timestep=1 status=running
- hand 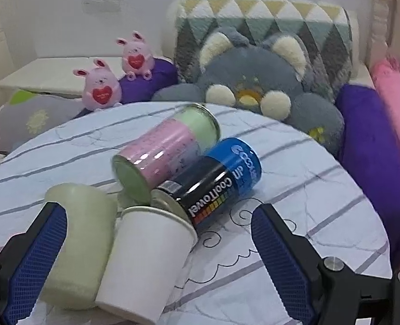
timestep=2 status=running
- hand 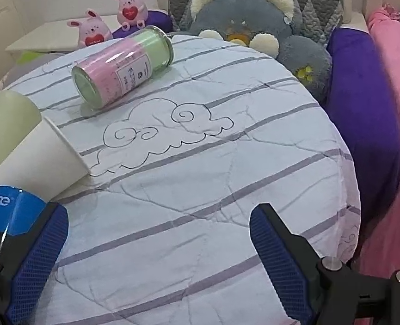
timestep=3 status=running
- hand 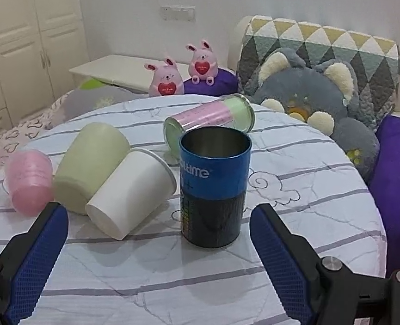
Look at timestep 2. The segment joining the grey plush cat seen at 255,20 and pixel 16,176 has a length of 815 mm.
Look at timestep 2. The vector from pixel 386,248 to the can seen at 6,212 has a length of 586 mm.
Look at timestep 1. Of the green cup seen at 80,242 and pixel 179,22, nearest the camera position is the green cup seen at 80,242.
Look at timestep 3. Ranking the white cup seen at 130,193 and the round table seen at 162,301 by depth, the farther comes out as the white cup.
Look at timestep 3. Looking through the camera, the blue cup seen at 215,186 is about 241 mm away.
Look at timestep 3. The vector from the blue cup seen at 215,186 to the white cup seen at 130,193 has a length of 92 mm.
